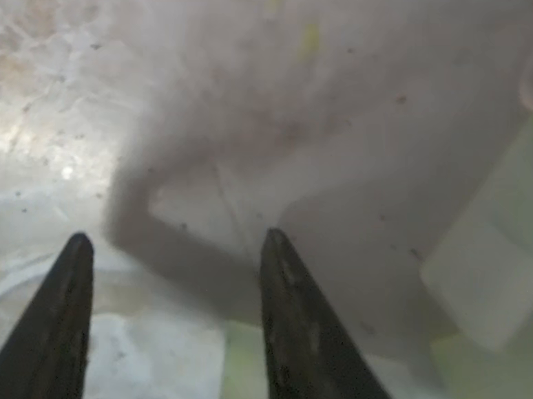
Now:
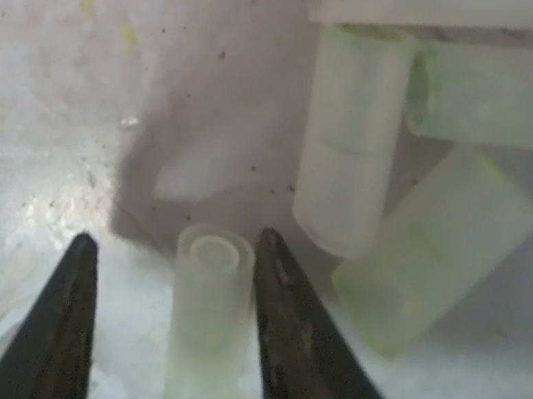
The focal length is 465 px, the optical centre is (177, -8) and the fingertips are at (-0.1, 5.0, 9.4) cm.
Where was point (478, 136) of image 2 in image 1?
out of view
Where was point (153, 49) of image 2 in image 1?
[331, 65]
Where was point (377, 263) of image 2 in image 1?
[496, 359]
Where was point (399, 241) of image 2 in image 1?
[522, 345]
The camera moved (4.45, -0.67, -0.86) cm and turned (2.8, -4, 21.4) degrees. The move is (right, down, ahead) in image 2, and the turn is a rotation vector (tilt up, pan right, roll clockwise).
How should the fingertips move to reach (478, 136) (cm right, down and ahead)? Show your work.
Match in image 1: out of view, so can't triangulate
Depth by eye: about 7.6 cm
Right of the camera: about 4.9 cm
Down from the camera: about 2.2 cm
From the fingertips = (right, down, depth) - fingertips = (4.9, 2.2, 7.6) - (-0.1, 5.0, 9.4) = (5.0, -2.8, -1.8) cm
Between the fingers? no
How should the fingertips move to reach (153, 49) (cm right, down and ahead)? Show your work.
Match in image 1: (331, 65)
Lens distortion: small
Corrected for the turn = (331, 65) rotated by (-2.8, 4, -21.4) degrees = (389, 21)
Shift in x = 389 - 153 = 236 px
Pixels from centre = 389 - 177 = 212 px
Depth = (focal length * move right - pixels from centre * move ahead) / shift = (465 * 4.45 - 212 * (-0.86)) / 236 = (2069.25 - (-182.32)) / 236 = 2251.57 / 236 = 9.5 cm
Right of the camera = (x - centre x) * depth / focal length = (153 - 177) * 9.5 / 465 = -0.5 cm
Down from the camera = (y - centre y) * depth / focal length = (49 - (-8)) * 9.5 / 465 = 1.2 cm
From the fingertips = (right, down, depth) - fingertips = (-0.5, 1.2, 9.5) - (-0.1, 5.0, 9.4) = (-0.4, -3.8, 0.1) cm
Between the fingers? no
